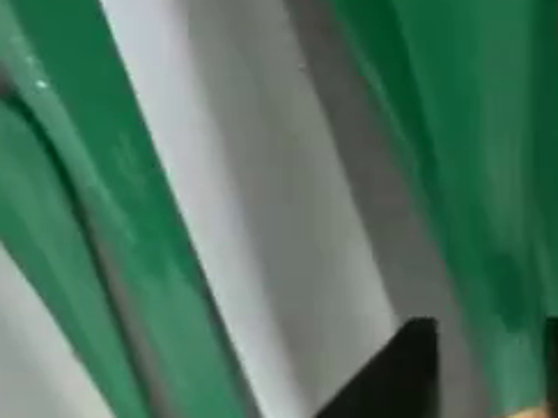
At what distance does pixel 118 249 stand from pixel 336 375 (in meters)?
0.040

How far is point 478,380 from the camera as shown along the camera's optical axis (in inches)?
5.26

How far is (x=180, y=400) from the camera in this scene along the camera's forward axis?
0.140 metres

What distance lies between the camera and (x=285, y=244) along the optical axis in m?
0.106

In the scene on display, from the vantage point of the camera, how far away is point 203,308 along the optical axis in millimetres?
127

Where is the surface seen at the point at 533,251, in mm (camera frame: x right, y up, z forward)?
(38, -6, 107)

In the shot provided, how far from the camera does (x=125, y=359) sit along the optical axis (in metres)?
0.140

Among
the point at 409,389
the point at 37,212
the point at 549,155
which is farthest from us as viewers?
the point at 37,212

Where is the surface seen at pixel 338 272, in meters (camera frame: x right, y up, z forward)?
(0.010, -0.010, 0.118)

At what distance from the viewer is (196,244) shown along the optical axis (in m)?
0.101

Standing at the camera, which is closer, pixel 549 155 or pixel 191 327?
pixel 549 155

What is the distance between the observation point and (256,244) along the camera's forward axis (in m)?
0.102

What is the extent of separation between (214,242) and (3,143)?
4.1 cm

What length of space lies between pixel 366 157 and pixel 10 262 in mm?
63

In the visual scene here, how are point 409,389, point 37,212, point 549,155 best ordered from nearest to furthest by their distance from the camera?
point 409,389
point 549,155
point 37,212

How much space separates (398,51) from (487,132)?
17mm

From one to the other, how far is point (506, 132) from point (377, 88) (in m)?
0.019

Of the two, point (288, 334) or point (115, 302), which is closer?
point (288, 334)

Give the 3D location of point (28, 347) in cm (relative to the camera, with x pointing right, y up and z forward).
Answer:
(-4.3, -2.5, 14.1)

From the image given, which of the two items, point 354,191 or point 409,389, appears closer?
point 409,389

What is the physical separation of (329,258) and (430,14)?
0.041m

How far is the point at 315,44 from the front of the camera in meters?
0.108

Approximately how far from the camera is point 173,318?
0.129 meters
